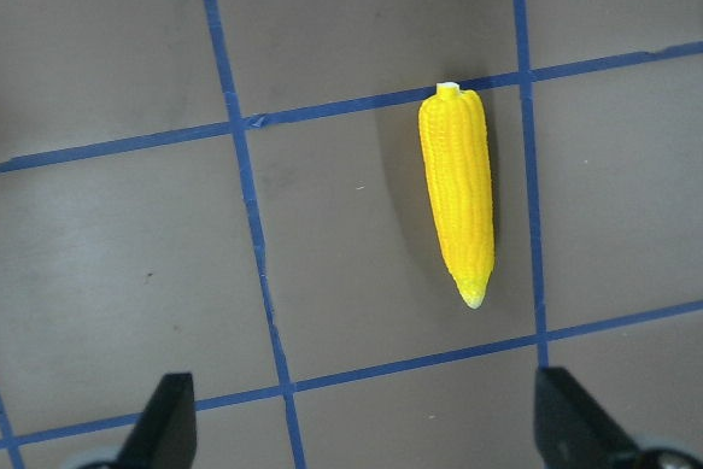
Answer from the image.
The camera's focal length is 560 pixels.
Prompt: What is the depth value of the corn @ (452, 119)?
Response: 410 mm

Prompt: Operator question: how far should I jog the arm left/right and up/down to center on the corn?
Response: Right 83 mm, up 76 mm

